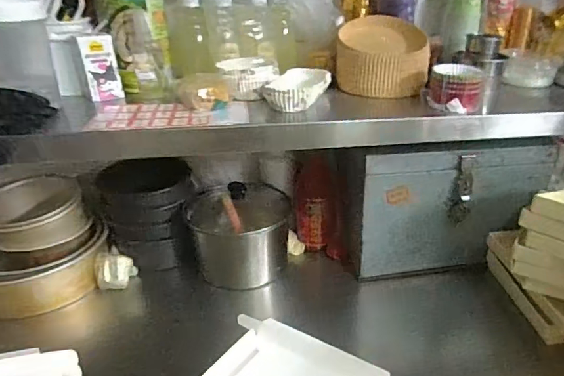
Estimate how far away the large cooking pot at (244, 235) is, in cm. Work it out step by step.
Opposite edges: (238, 181), (238, 290)
True span ≈ 20.8 cm
Span in the image = 290 − 181 = 109 px
Focal length ≈ 460 px
Distance = focal length × true span / span in the image = 460 × 20.8 / 109 = 87.8 cm
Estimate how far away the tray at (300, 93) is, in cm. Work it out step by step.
Opposite edges: (270, 107), (328, 71)
True span ≈ 10.4 cm
Span in the image = √((328 − 270)² + (107 − 71)²) = 68 px
Distance = focal length × true span / span in the image = 460 × 10.4 / 68 = 70.4 cm
